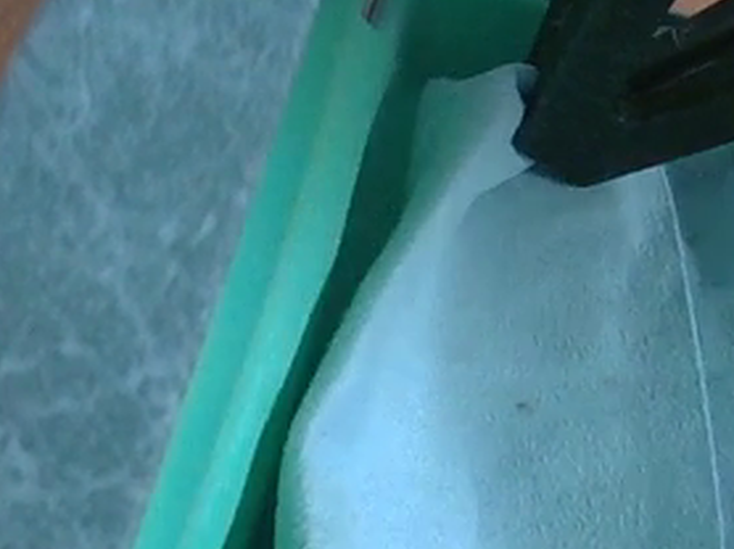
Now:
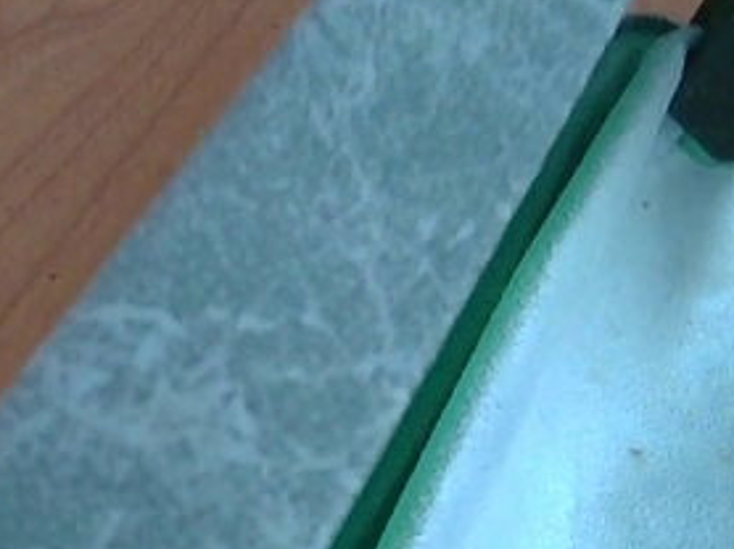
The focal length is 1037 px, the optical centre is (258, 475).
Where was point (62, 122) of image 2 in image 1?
out of view
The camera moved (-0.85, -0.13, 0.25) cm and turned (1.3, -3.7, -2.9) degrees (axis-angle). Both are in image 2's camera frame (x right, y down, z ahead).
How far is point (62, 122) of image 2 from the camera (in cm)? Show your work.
Same point in image 1: out of view, so can't triangulate
Estimated depth ≈ 15.9 cm
